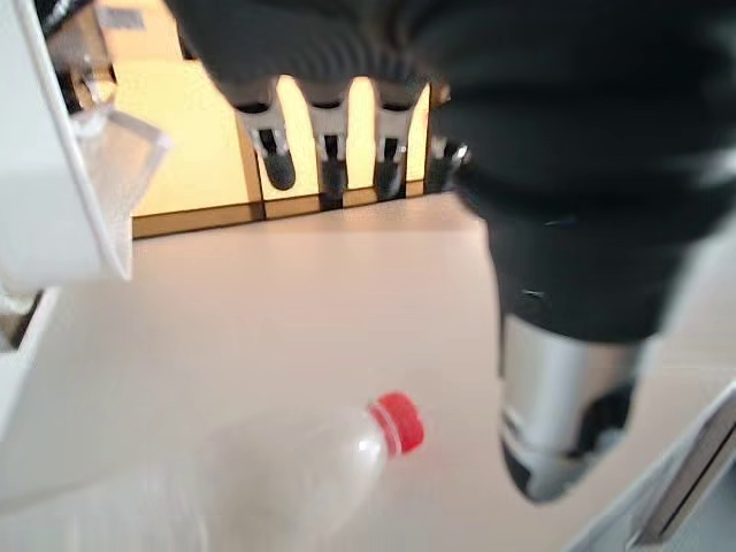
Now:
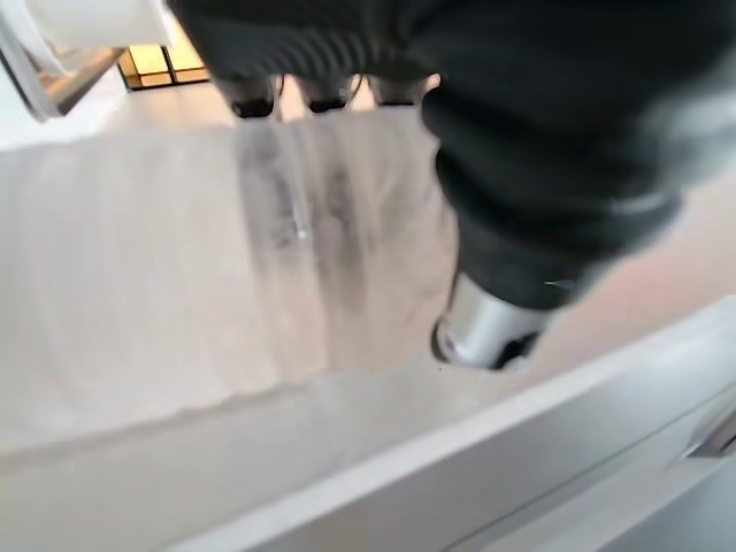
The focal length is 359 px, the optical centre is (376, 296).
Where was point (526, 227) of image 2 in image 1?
on the gripper
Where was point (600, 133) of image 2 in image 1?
on the gripper
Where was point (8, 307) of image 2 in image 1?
out of view
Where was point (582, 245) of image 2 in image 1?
on the gripper
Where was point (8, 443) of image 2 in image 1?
out of view
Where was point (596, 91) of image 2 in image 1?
on the gripper
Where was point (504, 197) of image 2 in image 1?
on the gripper
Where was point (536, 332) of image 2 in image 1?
on the gripper
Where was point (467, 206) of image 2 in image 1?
on the gripper
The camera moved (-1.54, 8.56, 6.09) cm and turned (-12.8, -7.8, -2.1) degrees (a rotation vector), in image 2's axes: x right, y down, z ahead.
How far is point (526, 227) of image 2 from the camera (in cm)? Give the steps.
Match in image 1: it moves with the camera, so can't triangulate
Depth by eye: about 6.2 cm
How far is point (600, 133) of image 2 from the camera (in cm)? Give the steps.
Match in image 1: it moves with the camera, so can't triangulate
Depth by eye: about 4.8 cm
